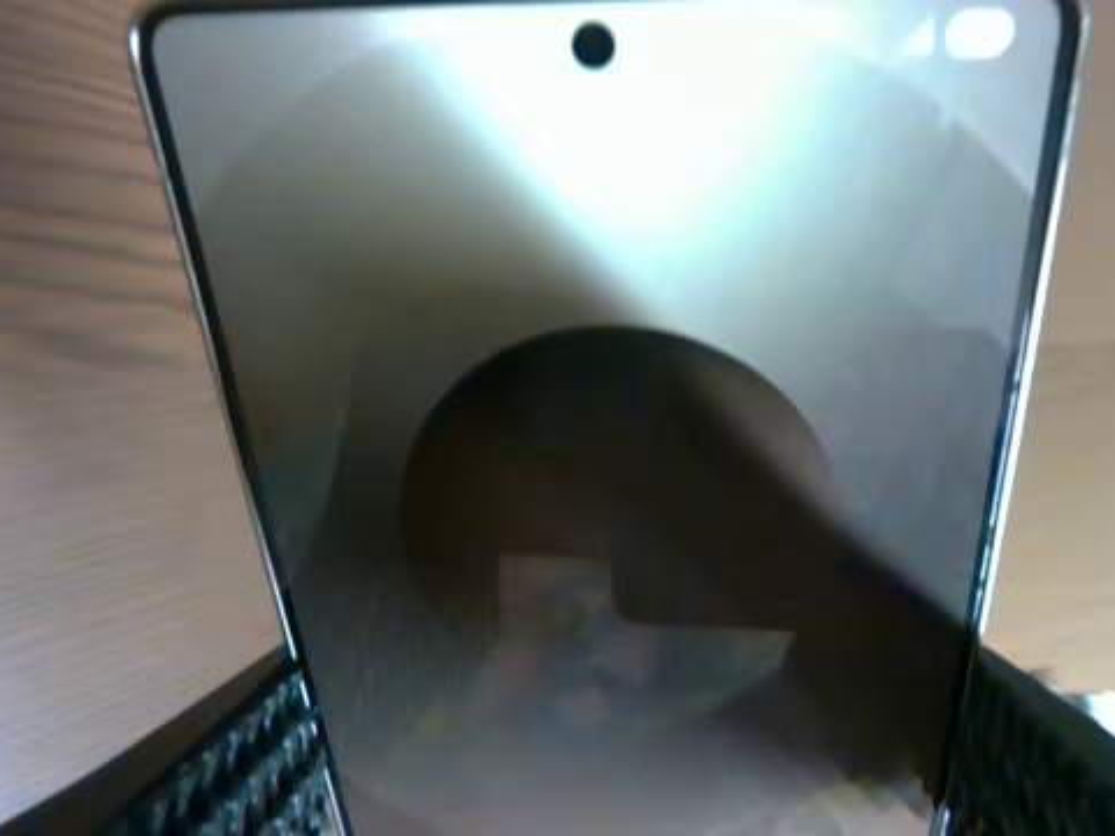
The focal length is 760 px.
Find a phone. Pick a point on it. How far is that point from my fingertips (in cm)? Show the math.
Where the fingertips would meet: pixel (646, 686), depth ≈ 9.5 cm
Phone: pixel (619, 244), depth ≈ 6.9 cm
Ahead = object depth - fingertip depth = 6.9 - 9.5 = -2.6 cm
Right of the fingertips ≈ -0.2 cm
Down from the fingertips ≈ -5.0 cm
Straight-line distance = √(ahead² + right² + down²) = √((-2.6)² + (-0.2)² + (-5.0)²) = 5.6 cm
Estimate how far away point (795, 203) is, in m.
0.068
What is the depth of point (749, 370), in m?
0.074
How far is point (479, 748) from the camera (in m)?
0.090
